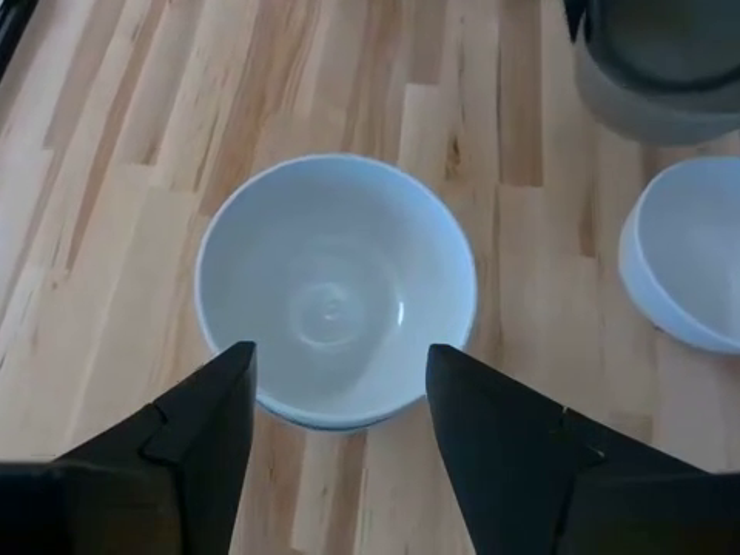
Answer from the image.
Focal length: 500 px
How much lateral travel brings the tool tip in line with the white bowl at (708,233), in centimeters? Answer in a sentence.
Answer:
To line the gripper up with the white bowl at (708,233), it needs to move 31.5 cm to the right.
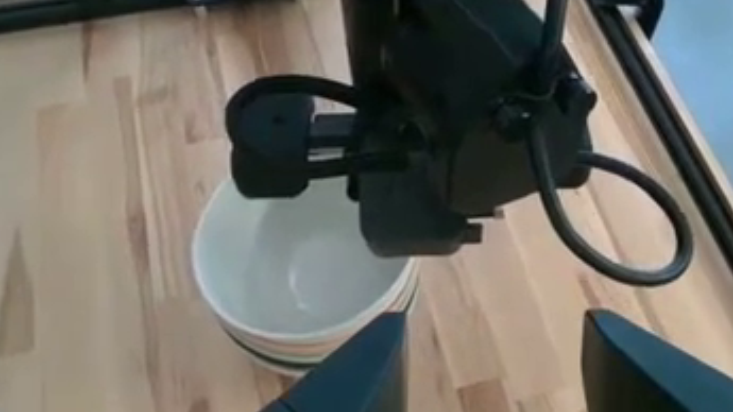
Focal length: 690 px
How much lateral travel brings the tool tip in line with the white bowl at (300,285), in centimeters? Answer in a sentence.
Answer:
To line the gripper up with the white bowl at (300,285), it needs to move 11.6 cm to the left.
